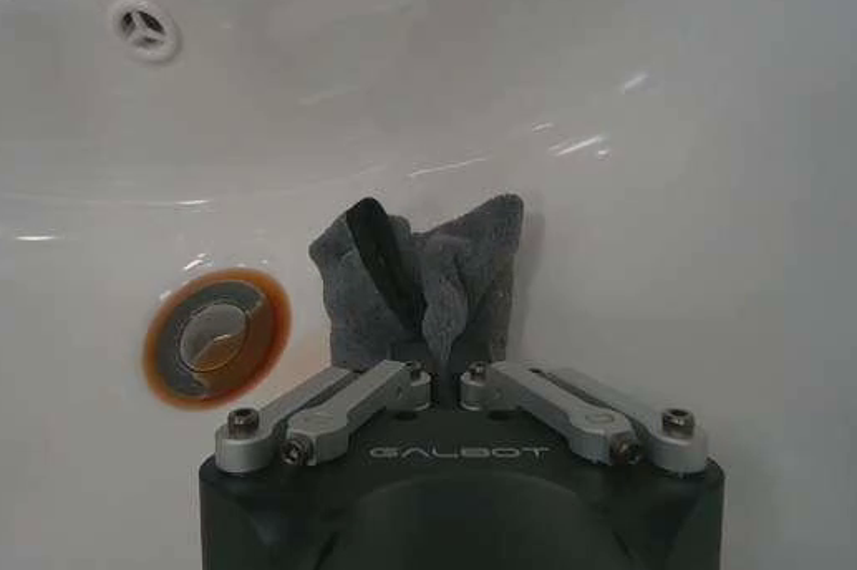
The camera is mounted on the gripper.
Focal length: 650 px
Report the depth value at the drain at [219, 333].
290 mm
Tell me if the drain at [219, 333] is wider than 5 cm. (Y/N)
Y
